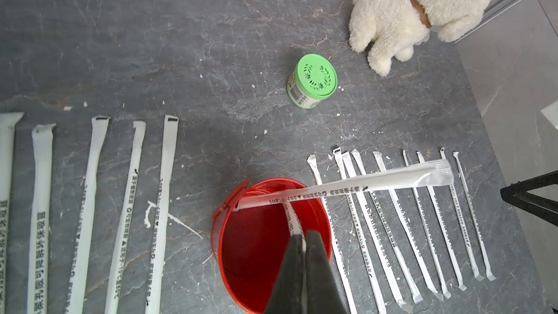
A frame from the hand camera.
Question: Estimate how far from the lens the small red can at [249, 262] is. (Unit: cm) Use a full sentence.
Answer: Measured from the camera, the small red can at [249, 262] is 25 cm away.

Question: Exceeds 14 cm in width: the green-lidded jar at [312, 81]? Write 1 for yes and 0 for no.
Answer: 0

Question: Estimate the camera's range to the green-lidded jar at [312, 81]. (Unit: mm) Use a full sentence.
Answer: The distance from the camera to the green-lidded jar at [312, 81] is 321 mm.

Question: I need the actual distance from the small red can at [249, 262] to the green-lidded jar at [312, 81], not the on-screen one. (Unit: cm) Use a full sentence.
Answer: The estimated distance from the green-lidded jar at [312, 81] to the small red can at [249, 262] is 23 cm.

